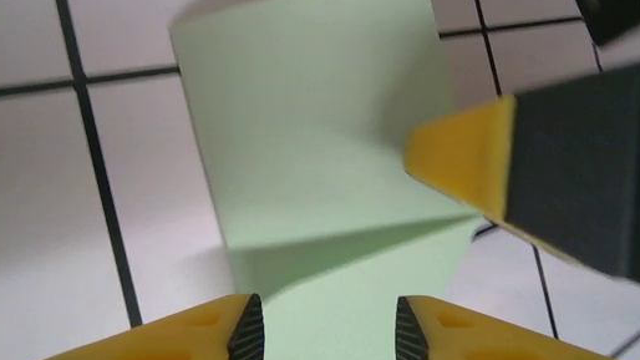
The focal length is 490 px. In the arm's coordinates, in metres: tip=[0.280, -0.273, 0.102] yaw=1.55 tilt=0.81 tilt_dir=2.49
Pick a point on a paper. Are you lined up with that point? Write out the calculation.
Paper: at (309, 85)
Spot straight below the gripper: (189, 273)
Offset right in the image: about 0.042 m
Offset up in the image: about 0.071 m
Image right, in the arm's axes = (cos(yaw), sin(yaw)) = (cos(1.55), sin(1.55)) = (0.021, 1.000)
Image up, in the arm's axes = (-sin(yaw), cos(yaw)) = (-1.000, 0.021)
Move = offset right * image right + offset up * image up = 0.042 * (0.021, 1.000) + 0.071 * (-1.000, 0.021) = (-0.070, 0.043) m
Goal = tip + move = (0.280, -0.273) + (-0.070, 0.043) = (0.210, -0.230) m
Distance to move = sqrt((-0.070)^2 + 0.043^2) = 0.082 m
Lined up (within 0.02 m)? 0.082 >= 0.02, so no
